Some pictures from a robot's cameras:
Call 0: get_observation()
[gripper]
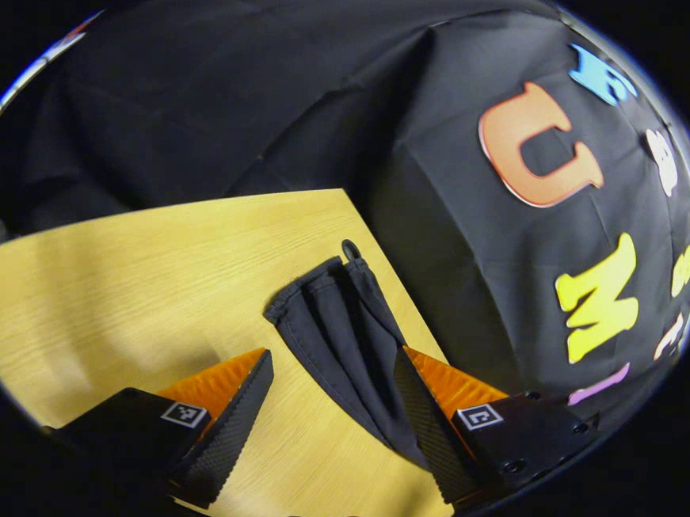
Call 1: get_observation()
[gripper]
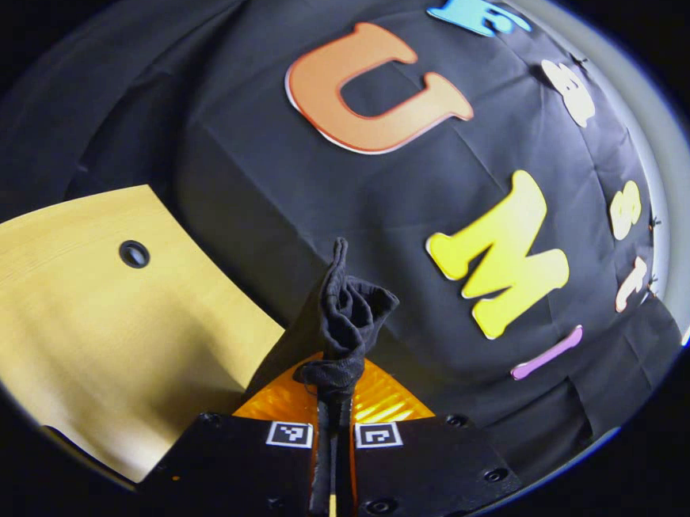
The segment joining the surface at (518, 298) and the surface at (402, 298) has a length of 0.275 m.
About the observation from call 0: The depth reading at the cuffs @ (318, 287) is 0.297 m.
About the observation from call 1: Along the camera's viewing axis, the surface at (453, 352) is 0.499 m out.
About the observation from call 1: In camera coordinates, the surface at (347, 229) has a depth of 0.415 m.
